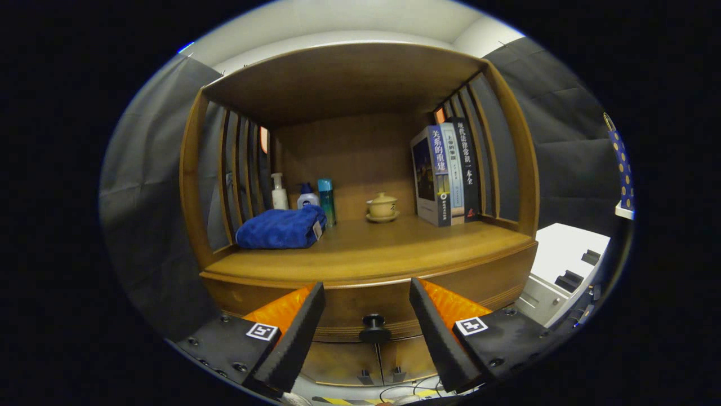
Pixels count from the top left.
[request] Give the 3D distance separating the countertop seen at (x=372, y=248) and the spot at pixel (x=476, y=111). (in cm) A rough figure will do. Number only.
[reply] 42
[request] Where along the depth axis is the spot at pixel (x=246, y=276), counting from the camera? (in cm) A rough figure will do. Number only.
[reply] 21
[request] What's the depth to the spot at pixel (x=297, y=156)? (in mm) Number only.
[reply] 559
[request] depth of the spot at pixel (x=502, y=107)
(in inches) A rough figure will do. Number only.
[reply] 9
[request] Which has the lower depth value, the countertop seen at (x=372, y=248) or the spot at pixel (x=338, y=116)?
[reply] countertop seen at (x=372, y=248)
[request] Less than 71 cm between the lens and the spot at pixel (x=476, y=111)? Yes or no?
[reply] yes
